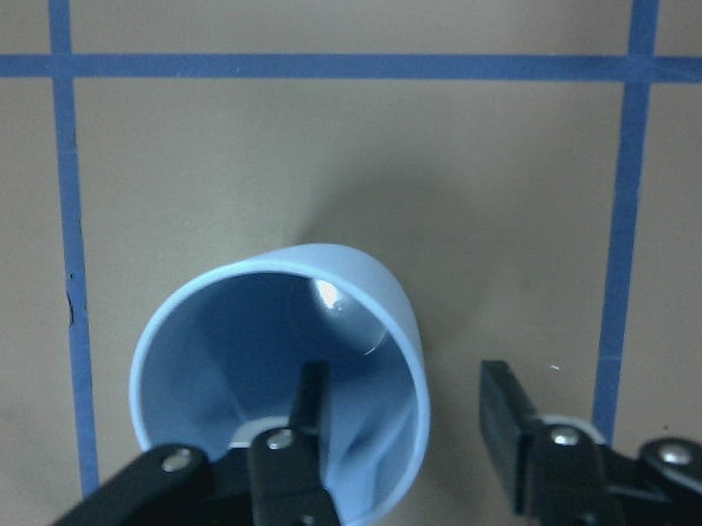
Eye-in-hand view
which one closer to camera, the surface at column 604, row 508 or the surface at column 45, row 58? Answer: surface at column 604, row 508
